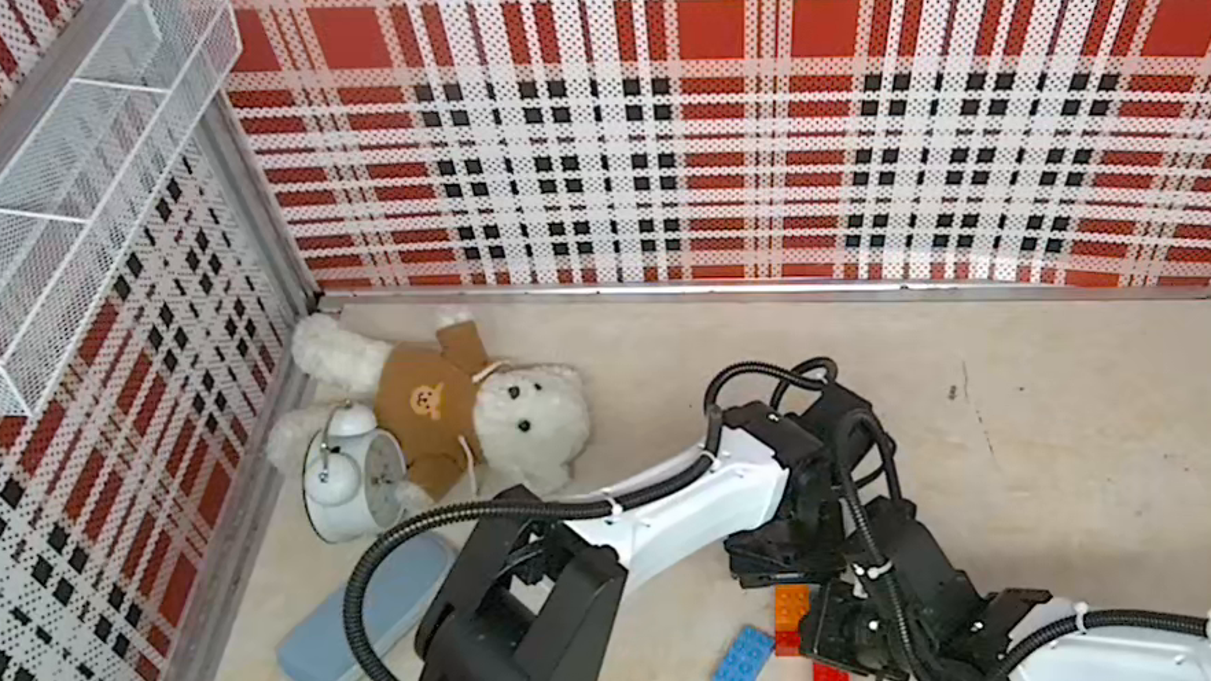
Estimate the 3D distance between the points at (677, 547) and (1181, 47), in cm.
78.6
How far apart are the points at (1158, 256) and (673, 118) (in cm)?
62.2
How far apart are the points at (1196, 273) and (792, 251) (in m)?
0.502
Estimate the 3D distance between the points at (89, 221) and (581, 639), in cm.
48.3
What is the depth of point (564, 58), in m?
1.033
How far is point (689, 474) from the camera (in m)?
0.633
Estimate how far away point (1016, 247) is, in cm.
125.1
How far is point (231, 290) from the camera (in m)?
1.130
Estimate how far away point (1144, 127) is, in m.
1.108
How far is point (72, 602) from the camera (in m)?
0.851
